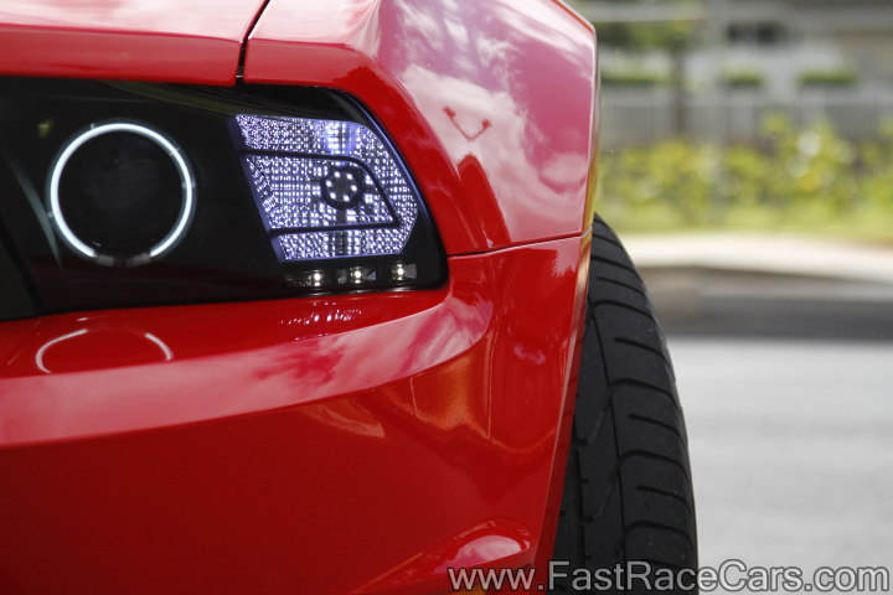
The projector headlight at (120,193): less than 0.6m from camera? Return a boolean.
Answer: false
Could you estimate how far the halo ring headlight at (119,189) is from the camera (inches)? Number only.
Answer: 51.3
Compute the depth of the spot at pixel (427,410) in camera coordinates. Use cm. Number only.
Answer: 126.2
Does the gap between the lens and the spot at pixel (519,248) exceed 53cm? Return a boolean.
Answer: true
